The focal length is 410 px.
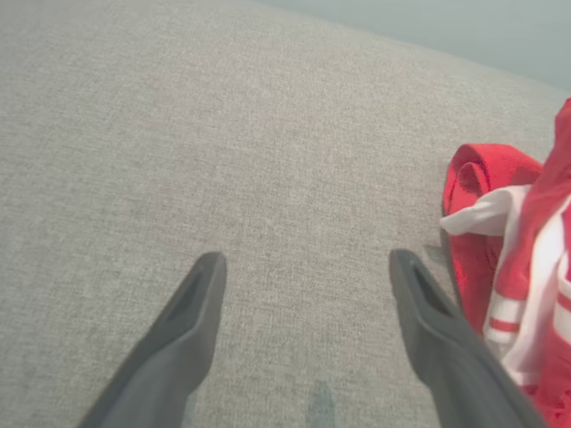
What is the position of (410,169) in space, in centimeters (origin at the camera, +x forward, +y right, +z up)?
(22.7, 7.0, 2.5)

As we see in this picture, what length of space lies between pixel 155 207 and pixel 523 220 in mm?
143

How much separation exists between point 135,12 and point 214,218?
212 mm

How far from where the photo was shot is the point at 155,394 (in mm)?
69

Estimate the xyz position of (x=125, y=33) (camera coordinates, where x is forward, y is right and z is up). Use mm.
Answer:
(278, -106, 121)

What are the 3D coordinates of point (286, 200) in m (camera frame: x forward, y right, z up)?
(0.194, 0.000, 0.006)

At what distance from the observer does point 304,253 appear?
0.18 metres

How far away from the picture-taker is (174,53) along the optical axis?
0.877 ft

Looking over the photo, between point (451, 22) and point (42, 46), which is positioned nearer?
point (42, 46)

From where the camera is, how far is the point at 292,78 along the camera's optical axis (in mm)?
275

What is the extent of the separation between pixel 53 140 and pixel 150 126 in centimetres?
4.4

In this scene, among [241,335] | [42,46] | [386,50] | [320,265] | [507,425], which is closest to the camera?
[507,425]

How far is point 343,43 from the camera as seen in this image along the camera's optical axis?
1.134ft

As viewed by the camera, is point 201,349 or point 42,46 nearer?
point 201,349

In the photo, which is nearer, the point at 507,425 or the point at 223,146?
the point at 507,425

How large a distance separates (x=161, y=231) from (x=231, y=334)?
52 millimetres

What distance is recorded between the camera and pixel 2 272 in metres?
0.15

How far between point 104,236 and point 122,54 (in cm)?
14.2

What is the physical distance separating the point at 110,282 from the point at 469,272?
0.14 metres

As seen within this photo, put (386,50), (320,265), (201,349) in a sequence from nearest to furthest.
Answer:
1. (201,349)
2. (320,265)
3. (386,50)

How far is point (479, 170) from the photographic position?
0.661 ft

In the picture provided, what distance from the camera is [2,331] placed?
137 millimetres

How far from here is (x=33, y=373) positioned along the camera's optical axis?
13.2 cm
